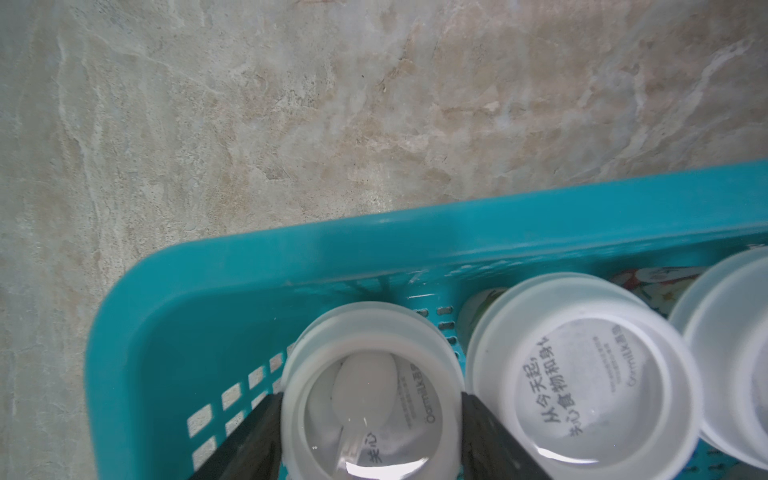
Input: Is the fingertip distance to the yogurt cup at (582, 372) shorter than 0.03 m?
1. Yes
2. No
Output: 2. No
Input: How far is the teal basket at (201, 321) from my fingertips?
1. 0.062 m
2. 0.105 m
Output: 1. 0.062 m
